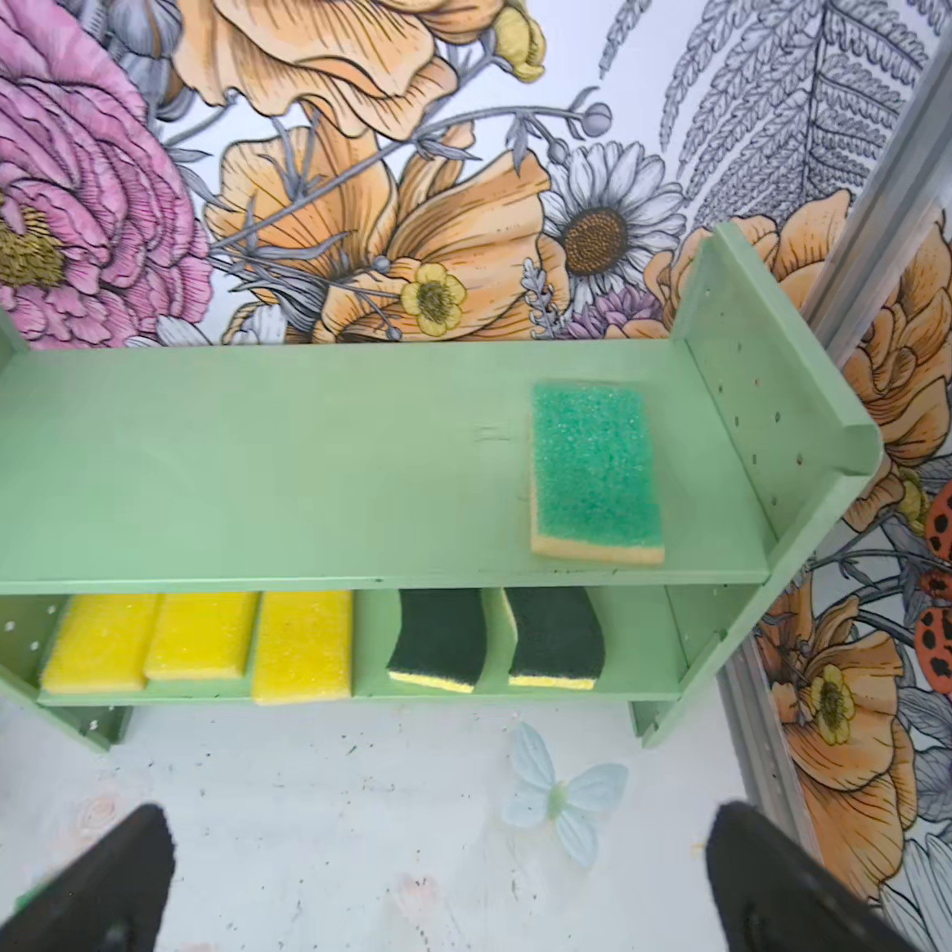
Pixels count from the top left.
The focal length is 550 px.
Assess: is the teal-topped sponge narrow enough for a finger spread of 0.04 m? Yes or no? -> No
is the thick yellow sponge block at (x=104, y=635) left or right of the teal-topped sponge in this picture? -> Left
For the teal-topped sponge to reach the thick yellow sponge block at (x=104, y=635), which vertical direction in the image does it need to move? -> Down
